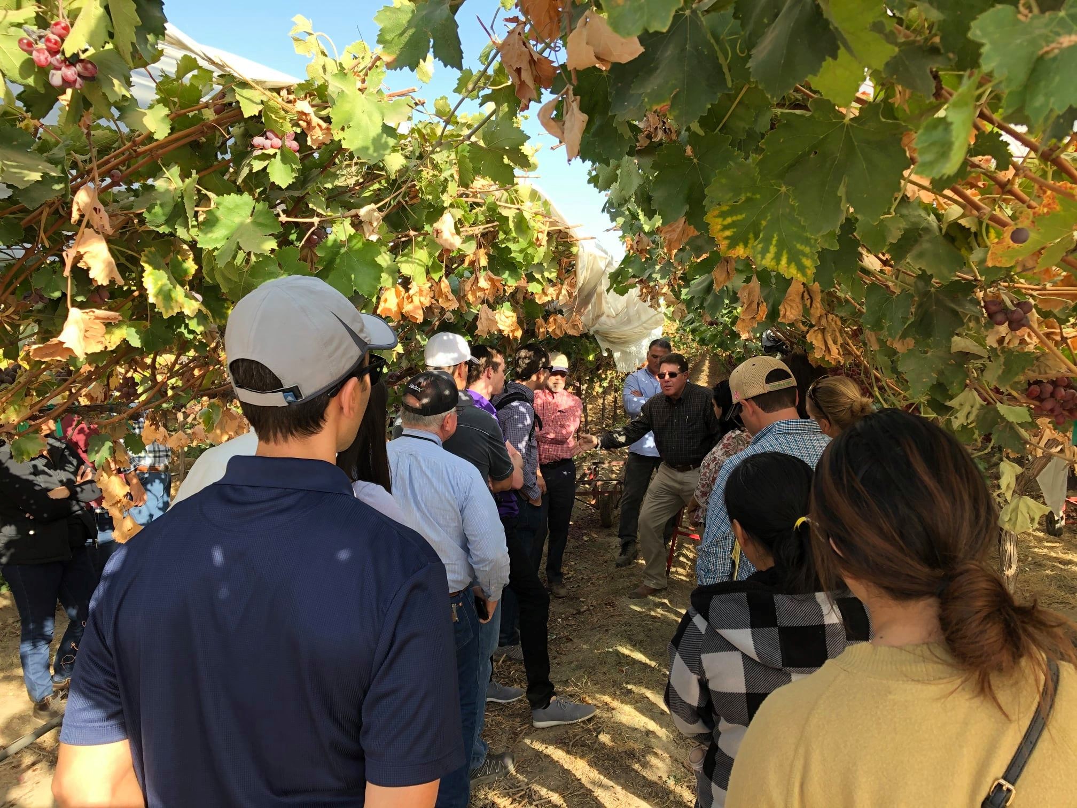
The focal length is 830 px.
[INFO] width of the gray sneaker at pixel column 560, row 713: 0.4 ft
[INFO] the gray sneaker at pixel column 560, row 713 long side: 1.0 ft
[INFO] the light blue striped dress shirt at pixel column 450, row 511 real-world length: 2.4 ft
